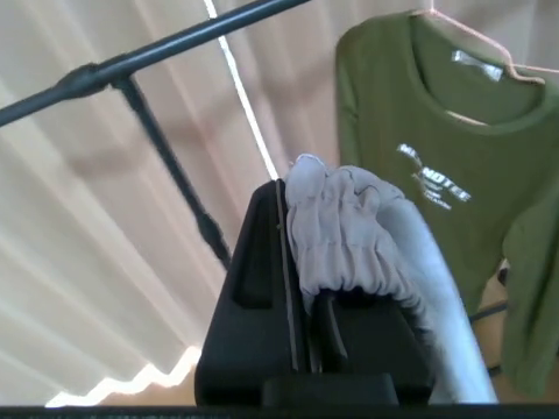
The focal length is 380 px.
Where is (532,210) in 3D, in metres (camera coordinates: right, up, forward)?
(0.294, -0.001, 0.449)

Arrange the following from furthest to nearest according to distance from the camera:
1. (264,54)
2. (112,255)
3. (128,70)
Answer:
(112,255) > (264,54) > (128,70)

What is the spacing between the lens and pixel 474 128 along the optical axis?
432 millimetres

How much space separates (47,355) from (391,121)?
1167mm

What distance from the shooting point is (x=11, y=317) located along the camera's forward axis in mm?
939

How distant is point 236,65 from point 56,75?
0.932 feet

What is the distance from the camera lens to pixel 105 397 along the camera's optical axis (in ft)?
4.295

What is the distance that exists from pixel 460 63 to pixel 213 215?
1.878 feet

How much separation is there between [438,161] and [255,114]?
13.09 inches

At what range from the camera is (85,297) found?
939mm

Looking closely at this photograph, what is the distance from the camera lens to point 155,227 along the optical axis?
0.819 m

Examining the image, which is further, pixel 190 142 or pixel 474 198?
pixel 190 142

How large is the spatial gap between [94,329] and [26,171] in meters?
0.552

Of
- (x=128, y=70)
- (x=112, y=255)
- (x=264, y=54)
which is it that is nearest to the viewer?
(x=128, y=70)

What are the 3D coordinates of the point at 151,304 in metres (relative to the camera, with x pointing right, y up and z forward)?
(-0.346, -0.256, 1.004)

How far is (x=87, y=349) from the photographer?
1.101 meters

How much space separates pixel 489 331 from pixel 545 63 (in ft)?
2.396

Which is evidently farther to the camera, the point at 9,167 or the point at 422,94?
the point at 9,167

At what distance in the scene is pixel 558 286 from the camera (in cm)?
53.0

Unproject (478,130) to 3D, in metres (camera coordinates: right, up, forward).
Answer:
(0.222, 0.089, 0.431)

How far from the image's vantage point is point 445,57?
0.414 metres

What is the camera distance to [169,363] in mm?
1239

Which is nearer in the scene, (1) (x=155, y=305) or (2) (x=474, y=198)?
(2) (x=474, y=198)
